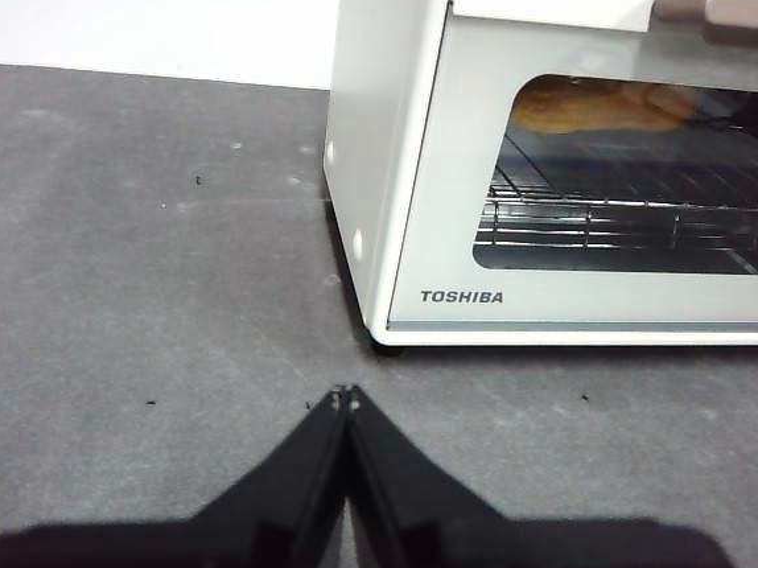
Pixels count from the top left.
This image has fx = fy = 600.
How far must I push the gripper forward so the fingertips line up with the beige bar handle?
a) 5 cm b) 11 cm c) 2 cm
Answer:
b) 11 cm
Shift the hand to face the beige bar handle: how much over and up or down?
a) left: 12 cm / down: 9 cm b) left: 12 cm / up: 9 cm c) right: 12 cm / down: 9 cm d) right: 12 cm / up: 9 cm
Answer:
d) right: 12 cm / up: 9 cm
